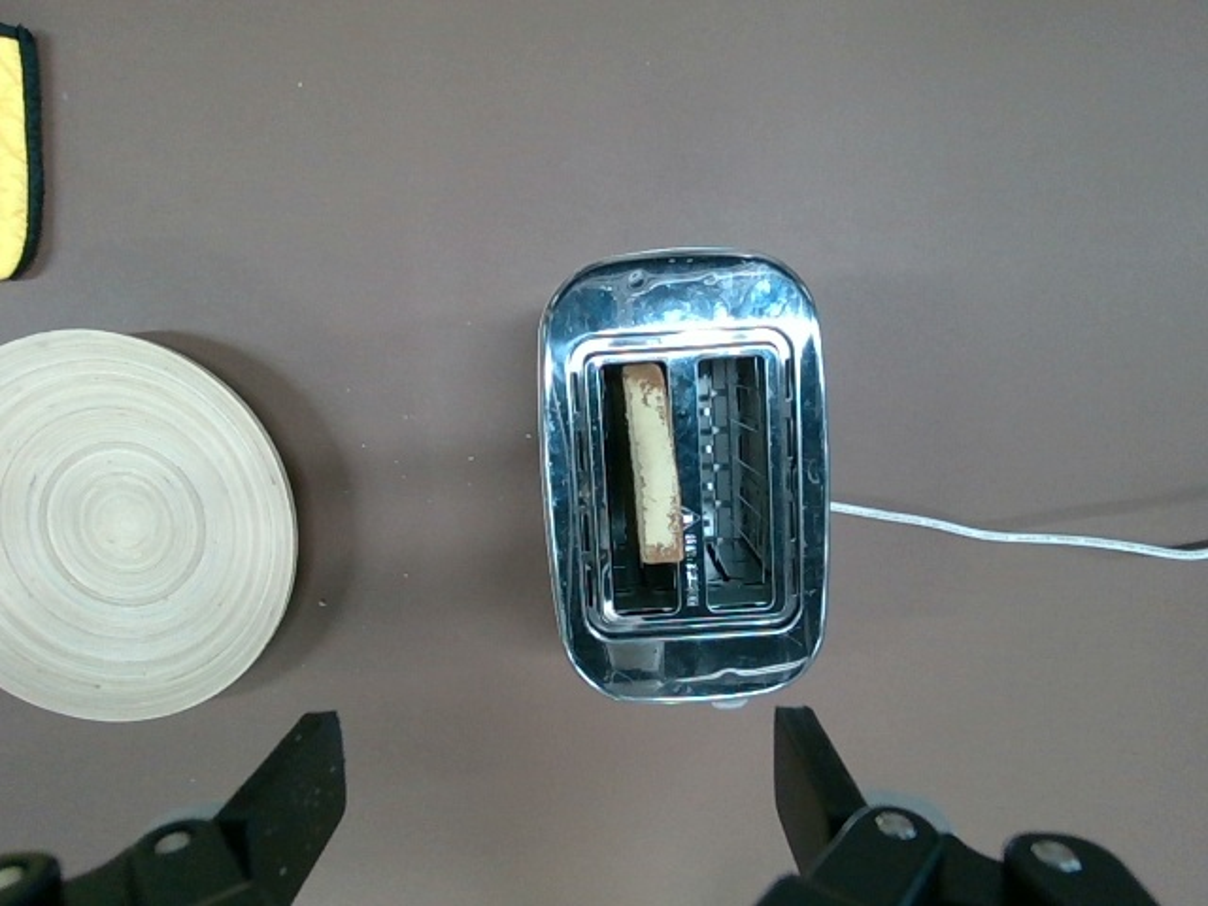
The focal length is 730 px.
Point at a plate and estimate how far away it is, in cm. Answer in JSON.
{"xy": [148, 523], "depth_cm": 57.9}
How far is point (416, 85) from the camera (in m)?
0.545
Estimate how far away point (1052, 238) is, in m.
0.552
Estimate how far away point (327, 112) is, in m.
0.548
